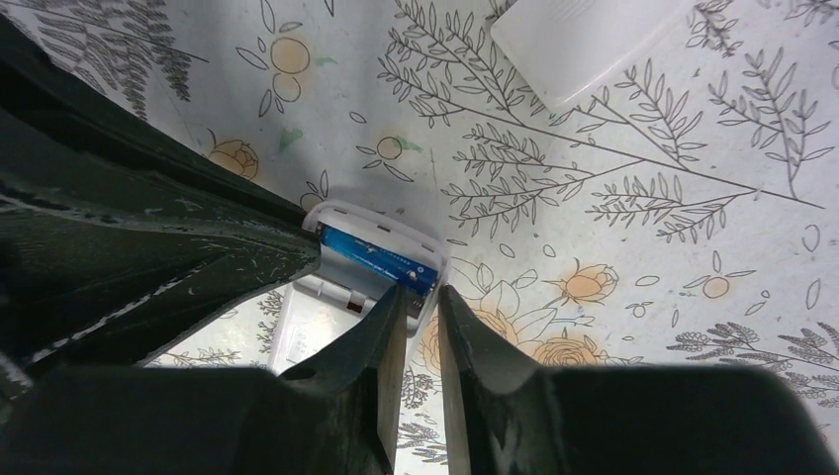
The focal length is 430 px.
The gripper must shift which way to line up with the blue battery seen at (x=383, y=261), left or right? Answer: left
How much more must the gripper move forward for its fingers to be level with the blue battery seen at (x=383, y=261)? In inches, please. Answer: 0.3
